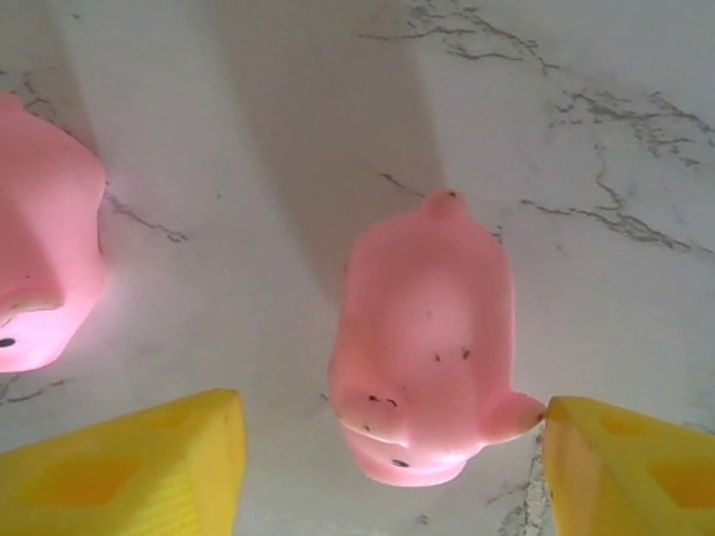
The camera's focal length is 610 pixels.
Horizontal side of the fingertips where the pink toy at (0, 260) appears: left
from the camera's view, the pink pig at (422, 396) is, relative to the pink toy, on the right.
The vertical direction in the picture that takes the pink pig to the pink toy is up.
